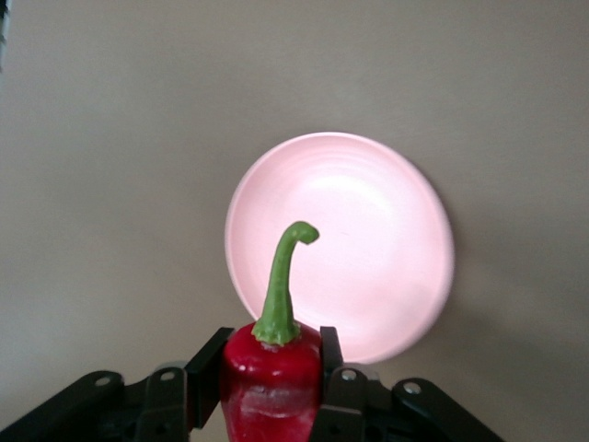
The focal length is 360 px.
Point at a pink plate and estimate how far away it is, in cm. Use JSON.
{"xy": [373, 278], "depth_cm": 30.7}
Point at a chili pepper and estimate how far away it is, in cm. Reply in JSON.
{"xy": [271, 363], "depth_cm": 12.3}
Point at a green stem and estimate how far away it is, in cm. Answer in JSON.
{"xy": [277, 327], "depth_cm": 12.9}
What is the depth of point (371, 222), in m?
0.301
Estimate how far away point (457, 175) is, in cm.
27.5
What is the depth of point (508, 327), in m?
0.274
